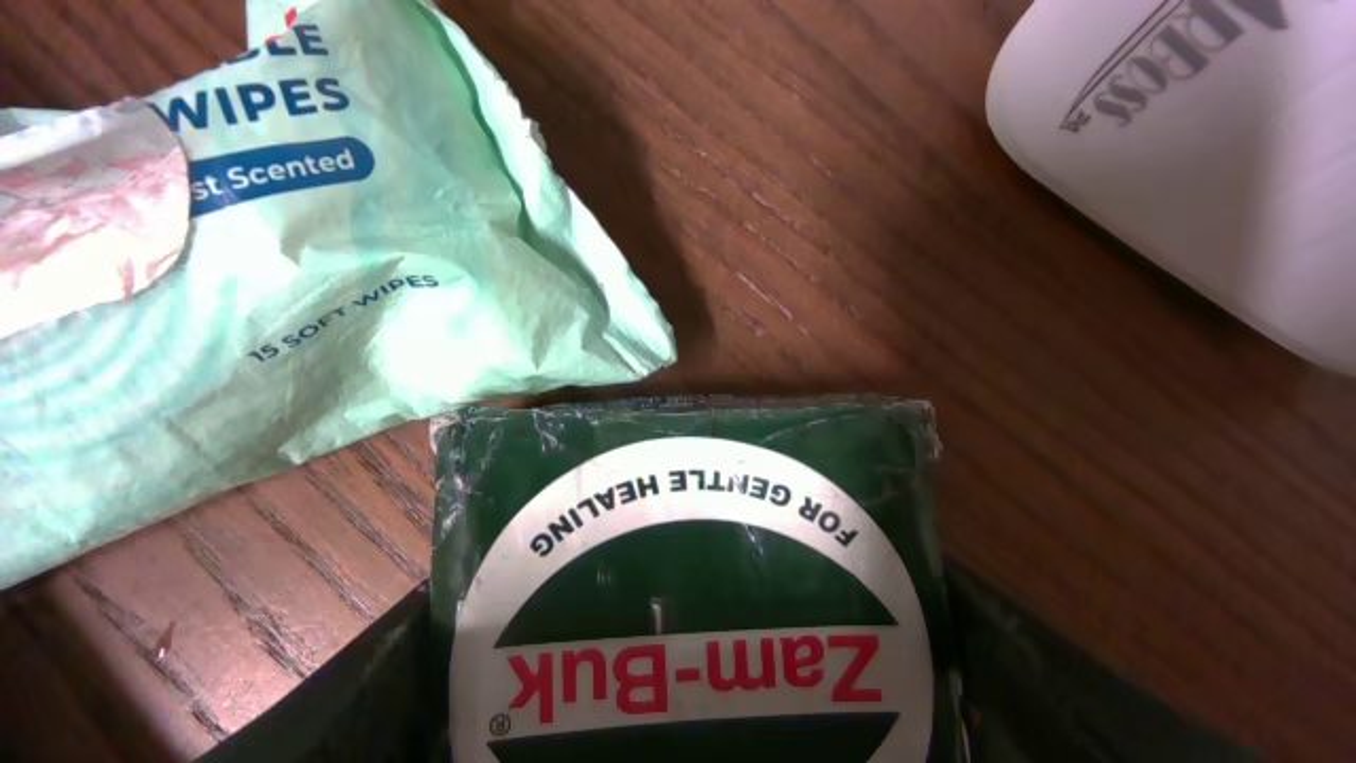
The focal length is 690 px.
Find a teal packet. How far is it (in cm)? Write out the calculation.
Location: (403, 282)
Endpoints: (208, 70), (332, 449)
Size in the image = sqrt((332 - 208)^2 + (449 - 70)^2) = 399 px
Actual size ≈ 4.7 cm
Depth = focal length * actual size / size in the image = 690 * 4.7 / 399 = 8.1 cm
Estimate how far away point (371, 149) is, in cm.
7.5
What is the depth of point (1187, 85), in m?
0.090
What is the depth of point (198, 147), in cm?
6.9
